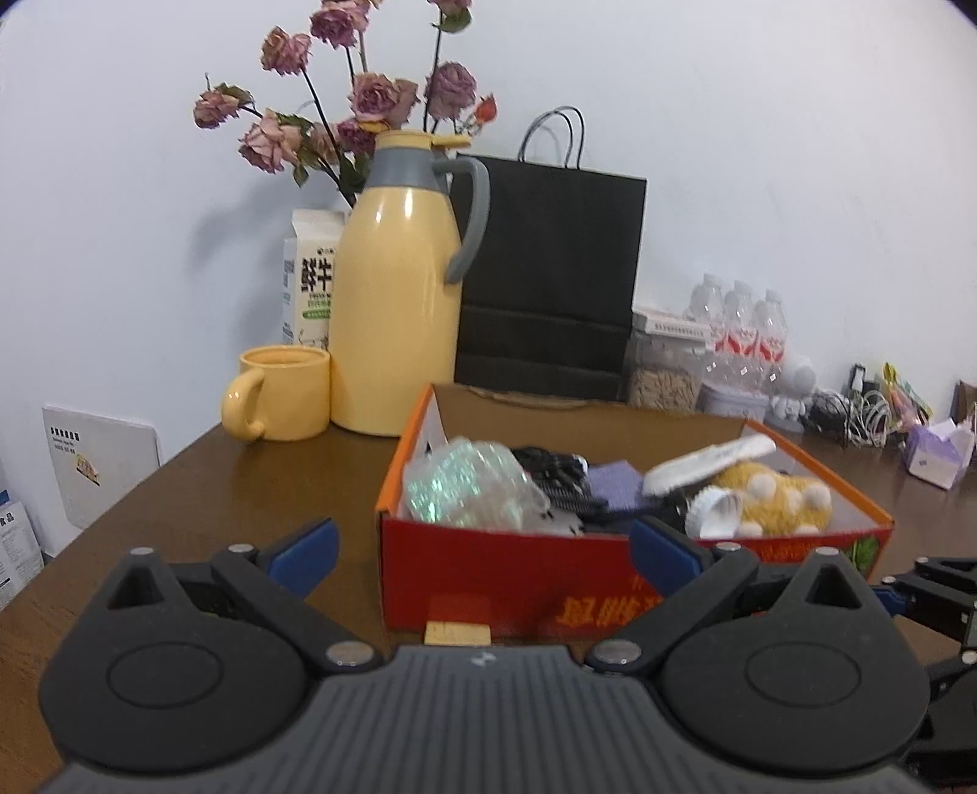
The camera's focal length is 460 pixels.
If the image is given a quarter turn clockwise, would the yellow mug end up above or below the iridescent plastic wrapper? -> above
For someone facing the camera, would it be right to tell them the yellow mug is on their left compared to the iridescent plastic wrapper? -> no
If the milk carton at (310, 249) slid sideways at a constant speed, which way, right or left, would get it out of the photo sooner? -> left
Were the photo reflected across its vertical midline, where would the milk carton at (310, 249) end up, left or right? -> right
